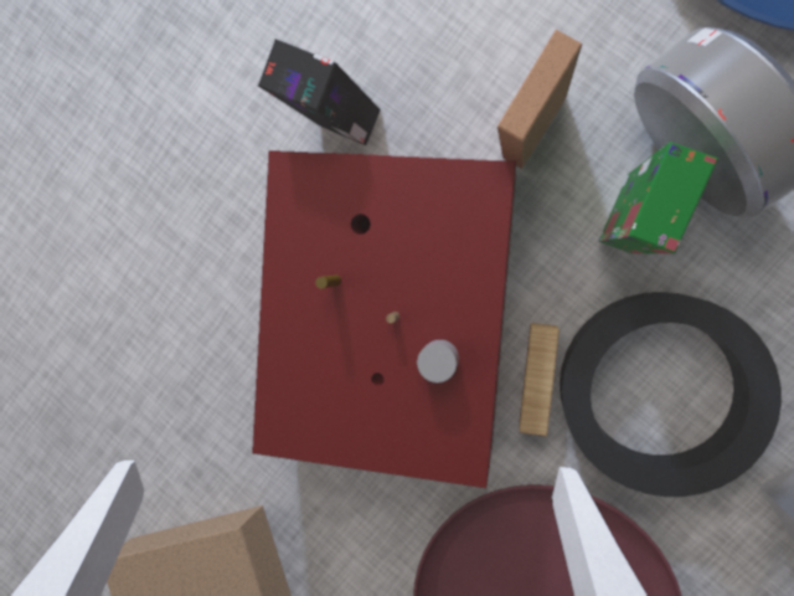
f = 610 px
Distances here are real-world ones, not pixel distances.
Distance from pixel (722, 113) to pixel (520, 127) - 3 in
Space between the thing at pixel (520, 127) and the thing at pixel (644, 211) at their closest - 2 in
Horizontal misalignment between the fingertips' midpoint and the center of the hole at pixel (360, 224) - 3 in
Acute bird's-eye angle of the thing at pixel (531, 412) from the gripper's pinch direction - 85 degrees
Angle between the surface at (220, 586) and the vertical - 90 degrees
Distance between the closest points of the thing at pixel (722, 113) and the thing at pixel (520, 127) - 1 in
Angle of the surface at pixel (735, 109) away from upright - 85 degrees
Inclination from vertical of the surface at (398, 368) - 90 degrees
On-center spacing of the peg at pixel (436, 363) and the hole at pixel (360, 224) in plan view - 3 in
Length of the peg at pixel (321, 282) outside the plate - 1 in
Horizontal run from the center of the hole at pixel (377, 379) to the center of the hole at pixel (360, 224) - 3 in
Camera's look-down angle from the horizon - 78 degrees
